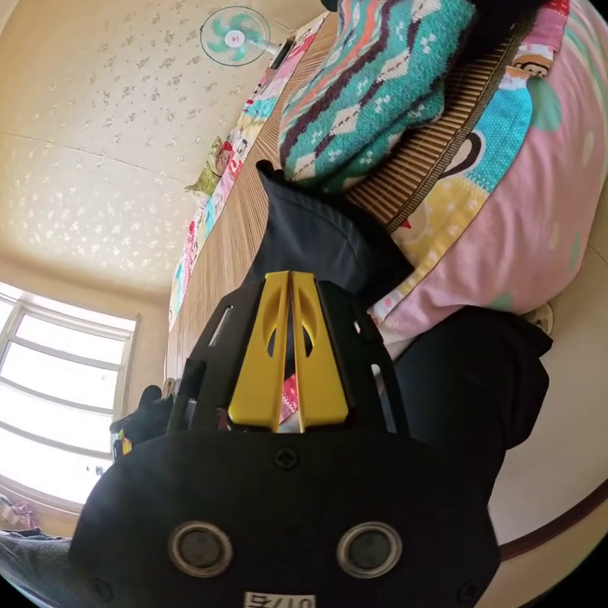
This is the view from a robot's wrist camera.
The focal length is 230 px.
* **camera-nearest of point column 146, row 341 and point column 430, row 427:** Point column 430, row 427
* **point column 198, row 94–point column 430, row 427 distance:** 82.8 inches
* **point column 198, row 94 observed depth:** 44.9 inches
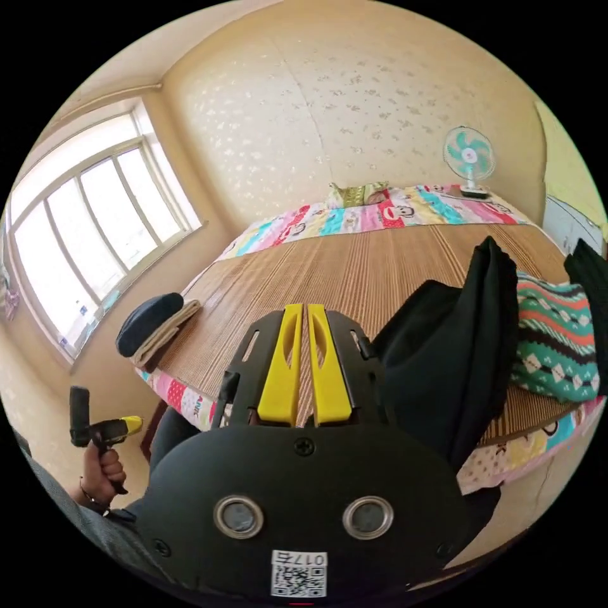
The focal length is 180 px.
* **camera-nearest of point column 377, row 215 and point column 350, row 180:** Point column 377, row 215
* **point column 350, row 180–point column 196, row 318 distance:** 66.3 inches
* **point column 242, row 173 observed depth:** 62.4 inches
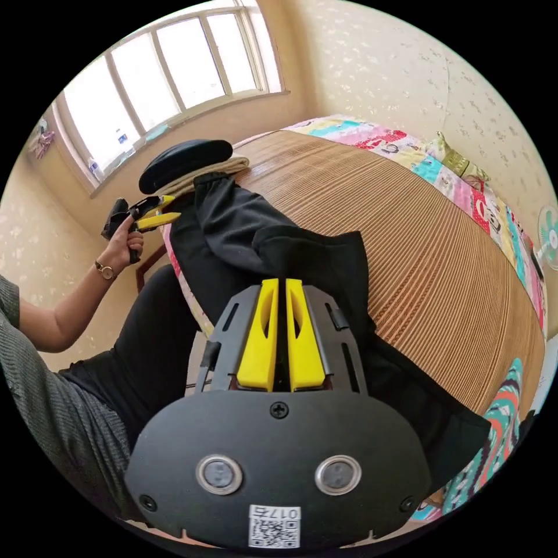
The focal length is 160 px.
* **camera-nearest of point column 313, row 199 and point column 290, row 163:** Point column 313, row 199
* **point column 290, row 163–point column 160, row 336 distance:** 32.4 inches
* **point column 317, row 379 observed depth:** 2.3 inches
